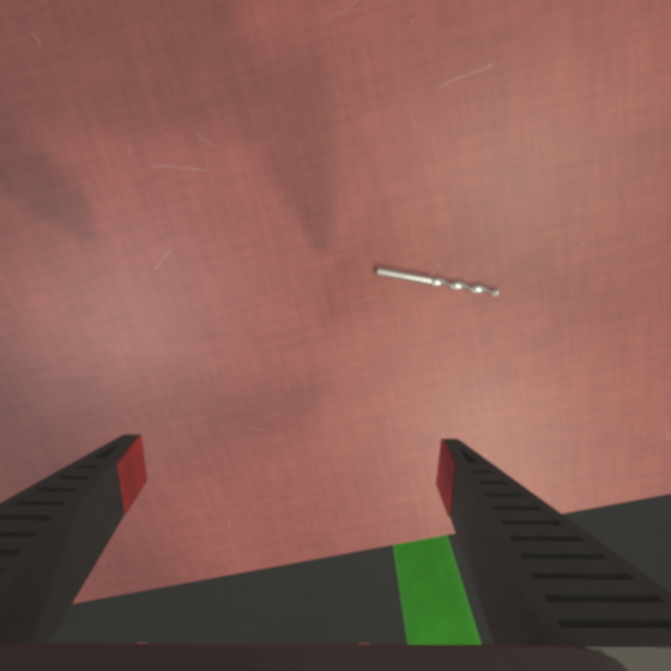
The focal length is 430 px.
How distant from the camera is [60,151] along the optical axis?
0.658 feet

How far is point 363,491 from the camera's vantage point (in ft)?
0.85

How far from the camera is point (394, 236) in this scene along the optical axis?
0.21 metres

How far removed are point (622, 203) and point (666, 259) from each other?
38 millimetres

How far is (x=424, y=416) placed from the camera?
243 mm

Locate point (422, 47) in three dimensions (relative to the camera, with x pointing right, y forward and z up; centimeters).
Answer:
(3.7, 18.6, 12.3)

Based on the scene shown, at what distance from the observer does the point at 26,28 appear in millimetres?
185

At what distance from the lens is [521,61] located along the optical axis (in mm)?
187

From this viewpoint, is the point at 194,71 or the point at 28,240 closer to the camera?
the point at 194,71

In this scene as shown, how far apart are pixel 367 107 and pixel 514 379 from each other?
6.16 inches

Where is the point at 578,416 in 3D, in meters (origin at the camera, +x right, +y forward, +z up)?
(0.136, 0.243, -0.045)

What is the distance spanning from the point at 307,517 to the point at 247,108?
0.23 metres

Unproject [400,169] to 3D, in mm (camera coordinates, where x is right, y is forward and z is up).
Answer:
(30, 202, 77)

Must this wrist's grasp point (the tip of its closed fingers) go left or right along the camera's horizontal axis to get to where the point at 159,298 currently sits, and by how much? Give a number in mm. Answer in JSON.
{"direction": "left", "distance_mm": 76}

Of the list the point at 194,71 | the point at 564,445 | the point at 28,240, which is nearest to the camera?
the point at 194,71

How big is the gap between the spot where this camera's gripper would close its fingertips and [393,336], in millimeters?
103

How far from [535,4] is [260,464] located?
0.850 feet

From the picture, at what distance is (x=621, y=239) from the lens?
211 mm

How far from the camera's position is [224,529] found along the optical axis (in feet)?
0.89

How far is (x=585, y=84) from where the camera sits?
0.19m

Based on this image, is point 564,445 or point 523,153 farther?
point 564,445

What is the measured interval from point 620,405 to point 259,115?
0.788 ft

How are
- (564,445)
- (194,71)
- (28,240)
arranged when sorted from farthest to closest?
1. (564,445)
2. (28,240)
3. (194,71)

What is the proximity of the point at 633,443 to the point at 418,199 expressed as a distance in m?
0.19

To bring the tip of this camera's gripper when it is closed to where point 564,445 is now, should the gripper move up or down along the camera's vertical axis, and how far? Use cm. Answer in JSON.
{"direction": "down", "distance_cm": 2.1}

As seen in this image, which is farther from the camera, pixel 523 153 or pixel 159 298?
pixel 159 298

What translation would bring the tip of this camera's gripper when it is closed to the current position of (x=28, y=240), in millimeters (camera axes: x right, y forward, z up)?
(-137, 69, 88)
